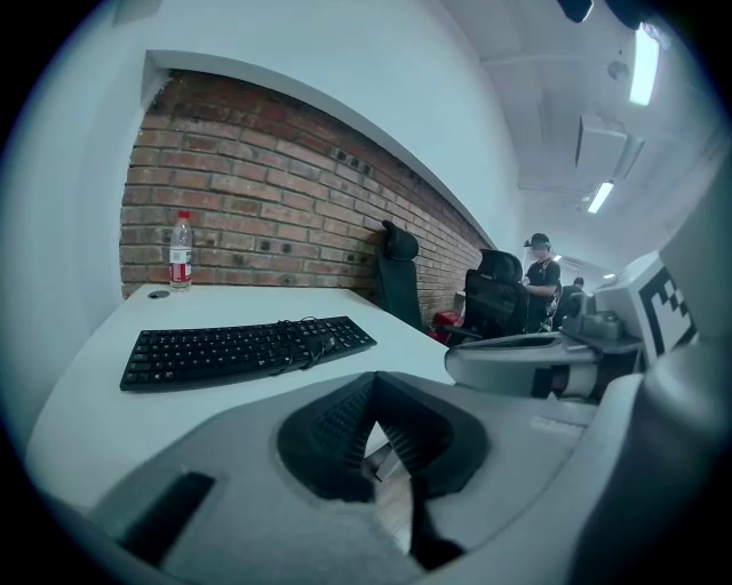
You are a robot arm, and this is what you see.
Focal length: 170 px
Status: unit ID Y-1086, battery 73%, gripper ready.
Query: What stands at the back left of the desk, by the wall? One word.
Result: Bottle
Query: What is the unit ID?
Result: It's Y-1086.
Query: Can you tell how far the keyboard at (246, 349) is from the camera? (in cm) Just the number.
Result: 23.3
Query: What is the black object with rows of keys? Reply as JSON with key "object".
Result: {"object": "keyboard"}
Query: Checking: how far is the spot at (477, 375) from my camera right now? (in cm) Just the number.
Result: 9.0
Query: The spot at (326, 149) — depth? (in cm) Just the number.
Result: 54.0
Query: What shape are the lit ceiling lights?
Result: They are long, narrow rectangles.
